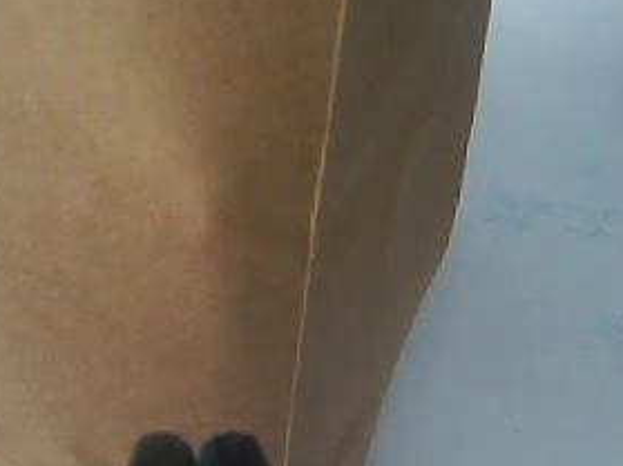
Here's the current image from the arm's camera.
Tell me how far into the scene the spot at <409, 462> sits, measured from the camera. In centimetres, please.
33.3 cm.
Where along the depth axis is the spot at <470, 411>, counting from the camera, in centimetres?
35.4 cm.
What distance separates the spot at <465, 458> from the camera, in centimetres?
33.8 cm.
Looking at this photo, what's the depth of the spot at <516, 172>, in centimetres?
46.3 cm.
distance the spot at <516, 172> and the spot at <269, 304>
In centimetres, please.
28.5 cm.
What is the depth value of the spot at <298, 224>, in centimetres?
18.5 cm.
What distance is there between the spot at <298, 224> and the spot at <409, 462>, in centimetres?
16.6 cm.
